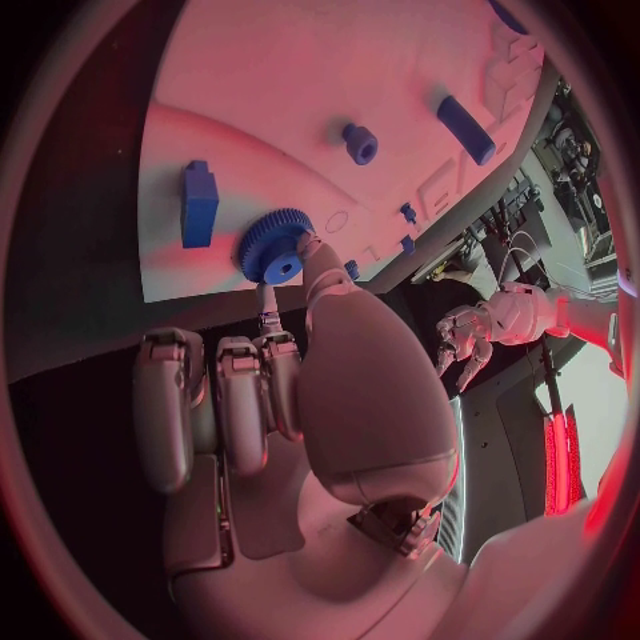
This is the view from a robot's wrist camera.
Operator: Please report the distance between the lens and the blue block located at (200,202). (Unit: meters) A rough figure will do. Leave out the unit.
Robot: 0.05
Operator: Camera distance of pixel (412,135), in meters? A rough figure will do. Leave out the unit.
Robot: 0.09
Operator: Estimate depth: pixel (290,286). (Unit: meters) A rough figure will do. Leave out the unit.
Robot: 0.22
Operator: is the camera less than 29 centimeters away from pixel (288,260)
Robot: yes
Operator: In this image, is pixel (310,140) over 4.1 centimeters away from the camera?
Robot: yes
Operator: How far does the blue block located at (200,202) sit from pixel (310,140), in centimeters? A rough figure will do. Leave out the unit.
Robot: 5
